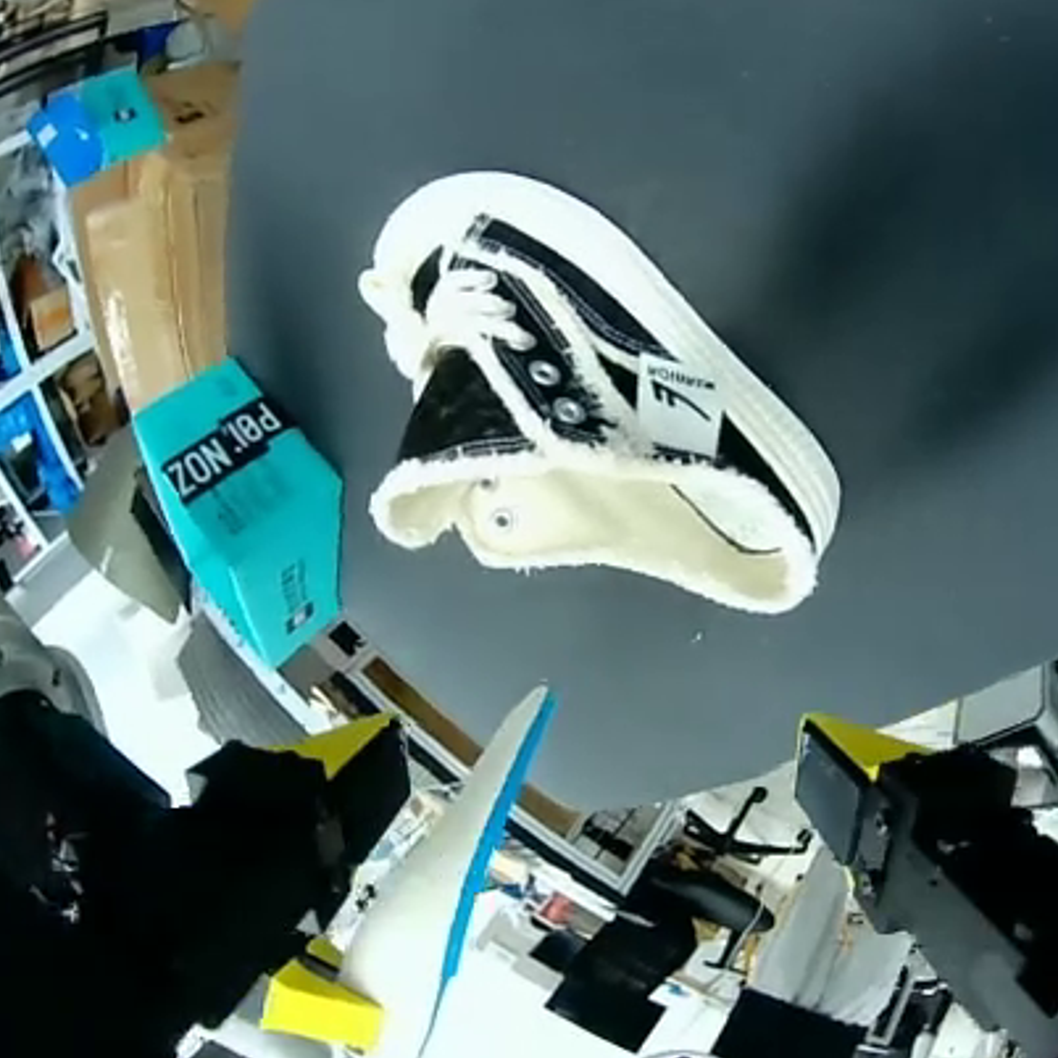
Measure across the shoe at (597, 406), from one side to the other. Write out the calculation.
Real size: about 14.4 cm
Edges: (571, 564), (626, 237)
Apparent size = sqrt((626 - 571)^2 + (564 - 237)^2) = 332 px
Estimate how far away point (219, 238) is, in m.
0.635
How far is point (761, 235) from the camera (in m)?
0.191
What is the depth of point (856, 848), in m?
0.070
